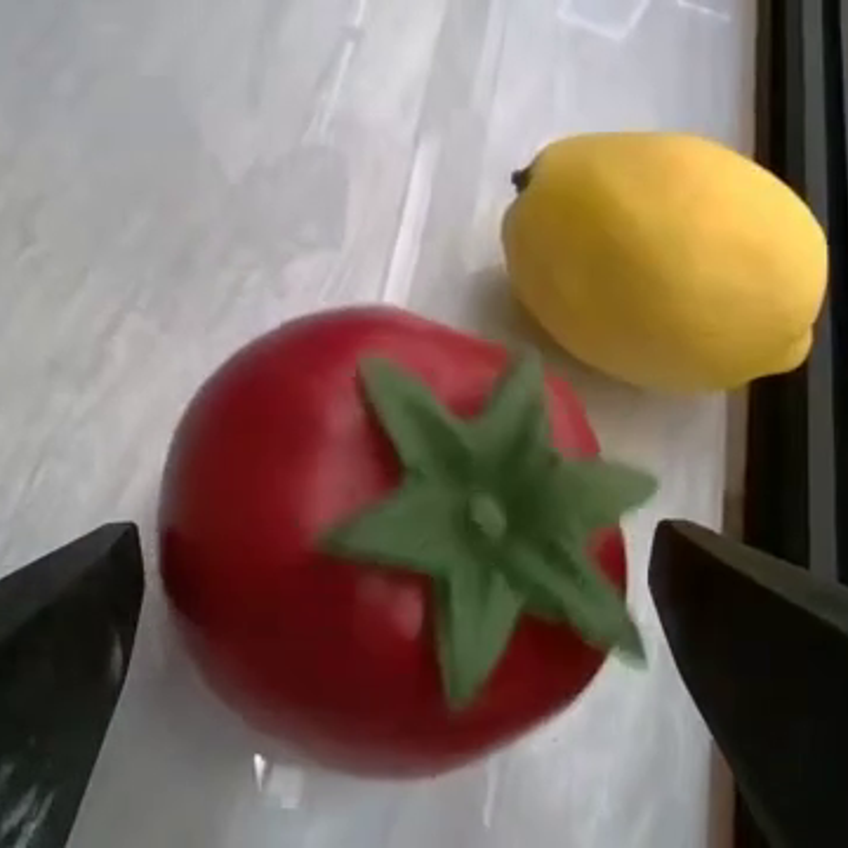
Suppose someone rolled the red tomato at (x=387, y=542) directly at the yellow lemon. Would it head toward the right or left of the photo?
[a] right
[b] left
a

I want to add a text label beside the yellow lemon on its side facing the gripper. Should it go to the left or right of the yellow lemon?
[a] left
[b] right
a

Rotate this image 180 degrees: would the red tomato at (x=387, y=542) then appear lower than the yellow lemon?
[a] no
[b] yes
a

